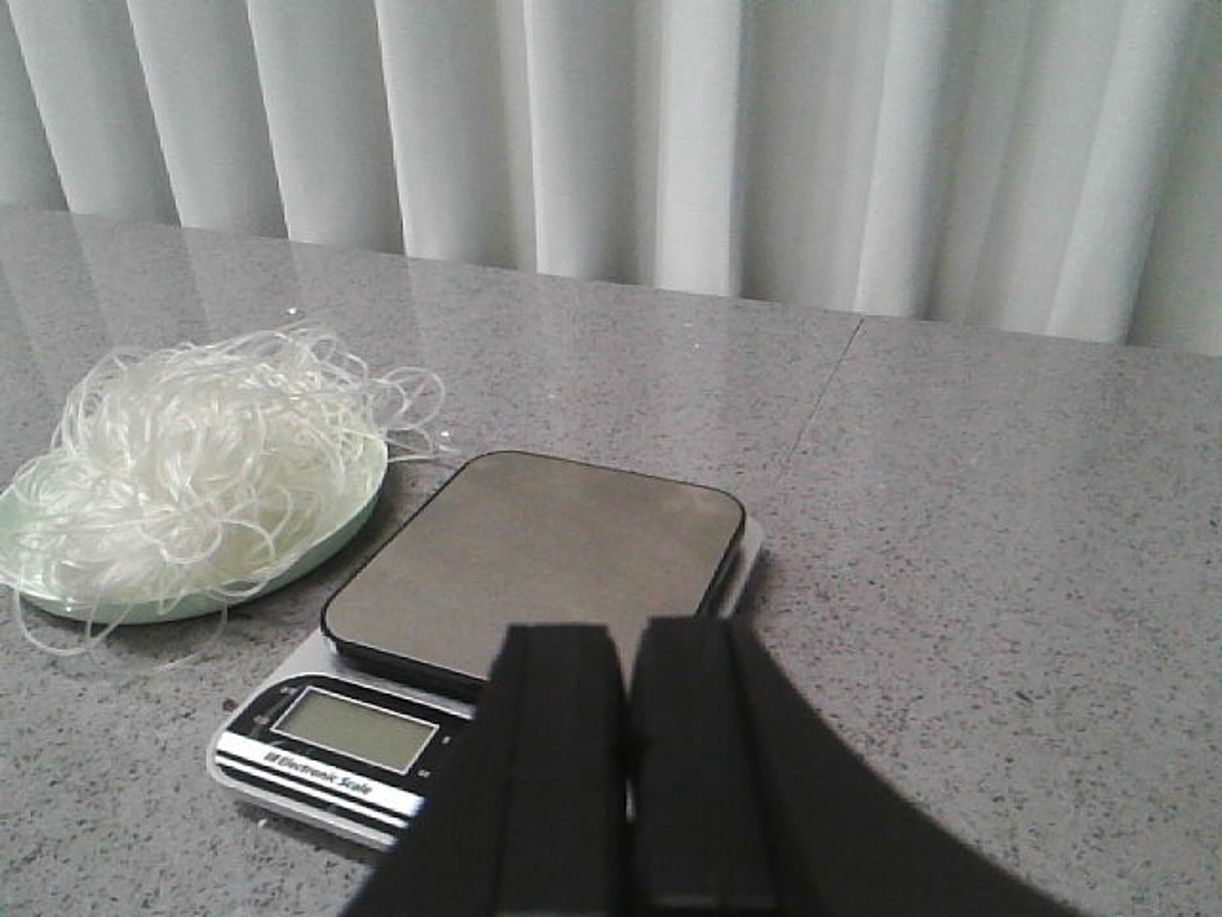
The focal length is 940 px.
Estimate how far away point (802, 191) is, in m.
0.704
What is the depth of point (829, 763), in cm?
8.0
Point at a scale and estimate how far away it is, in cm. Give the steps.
Location: (527, 539)
Endpoints: (231, 788), (682, 481)
Span in the image = √((682 − 231)² + (788 − 481)²) = 546 px
Real span ≈ 21.5 cm
Depth = focal length × real span ÷ span in the image = 940 × 21.5 ÷ 546 = 37.0 cm
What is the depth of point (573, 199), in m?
0.759
